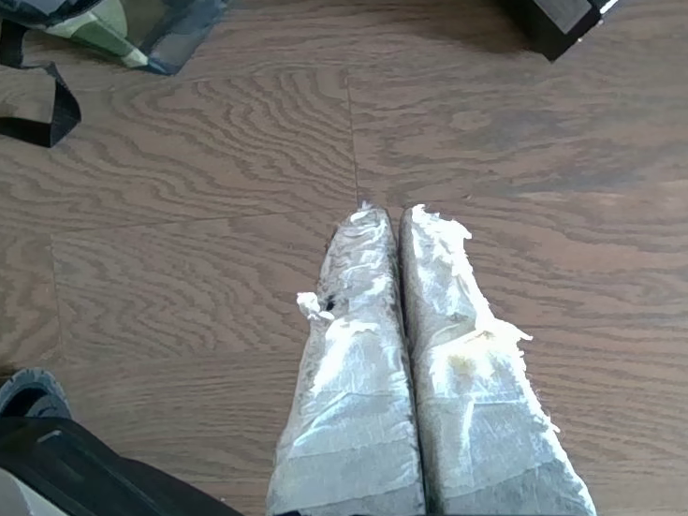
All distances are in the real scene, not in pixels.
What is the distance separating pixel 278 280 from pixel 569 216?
0.278 m

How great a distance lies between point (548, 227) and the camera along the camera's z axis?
1.821 ft

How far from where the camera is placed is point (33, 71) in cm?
57.8

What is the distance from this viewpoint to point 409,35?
0.556m

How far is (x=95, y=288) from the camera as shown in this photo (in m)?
0.584

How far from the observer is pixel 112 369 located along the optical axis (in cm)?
58.7

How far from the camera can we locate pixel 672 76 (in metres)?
0.543

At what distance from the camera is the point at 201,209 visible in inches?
22.65

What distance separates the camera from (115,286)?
0.583m

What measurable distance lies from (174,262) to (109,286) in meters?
0.070

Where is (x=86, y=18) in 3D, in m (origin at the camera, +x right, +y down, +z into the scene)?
(-0.181, -0.168, 0.419)

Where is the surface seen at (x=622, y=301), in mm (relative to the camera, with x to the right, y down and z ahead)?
(259, 40, 555)

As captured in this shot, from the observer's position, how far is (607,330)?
0.557 meters

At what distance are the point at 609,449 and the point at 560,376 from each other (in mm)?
85

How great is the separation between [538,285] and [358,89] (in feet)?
0.812

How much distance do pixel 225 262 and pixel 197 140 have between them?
0.119 meters

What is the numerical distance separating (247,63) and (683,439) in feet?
1.784

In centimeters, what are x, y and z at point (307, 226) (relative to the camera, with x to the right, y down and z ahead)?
(-3.5, -3.0, 57.0)
